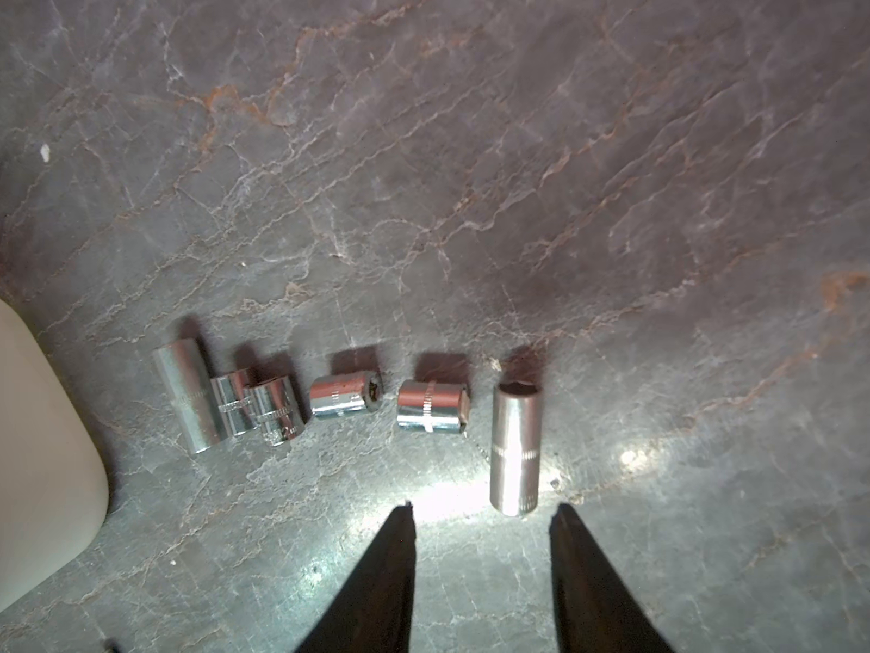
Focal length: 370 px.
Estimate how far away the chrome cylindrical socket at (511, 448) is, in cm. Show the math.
True span ≈ 1.9 cm
Edges: (492, 448), (540, 449)
Span in pixels = √((540 - 492)² + (449 - 448)²) = 48 px
Distance = focal length · true span / span in pixels = 370 · 1.9 / 48 = 14.6 cm
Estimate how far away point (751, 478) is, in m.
0.147
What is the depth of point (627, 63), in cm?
13.4
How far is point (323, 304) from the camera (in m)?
0.164
